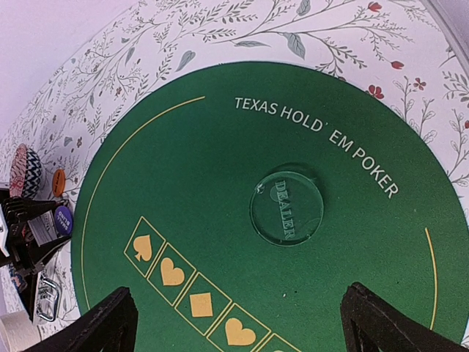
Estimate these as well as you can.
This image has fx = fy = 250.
hmm, the orange disc @ (59,176)... left of my hand or right?
Answer: left
If the hand keeps moving straight where it points, how far until the fingertips are level with the orange disc @ (59,176)? I need it in inches.
Answer: approximately 10.0 inches
Checking: how far is the purple disc @ (62,218) from my camera right now? I need it in inches.
Answer: approximately 12.8 inches
Is the purple disc @ (62,218) right of the gripper or left of it?
Answer: left
